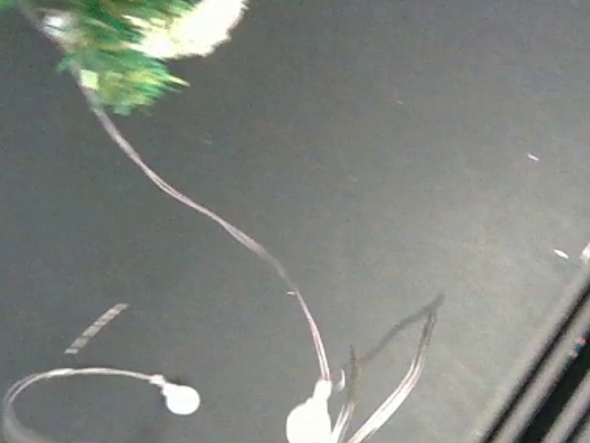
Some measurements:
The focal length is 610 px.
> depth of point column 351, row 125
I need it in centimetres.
37.7 cm
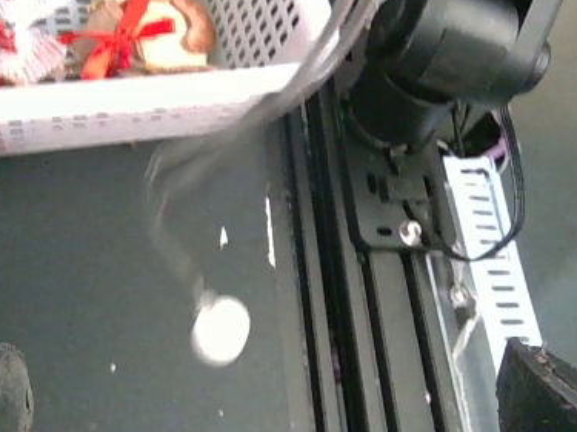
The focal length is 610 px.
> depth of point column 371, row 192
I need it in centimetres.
39.7 cm
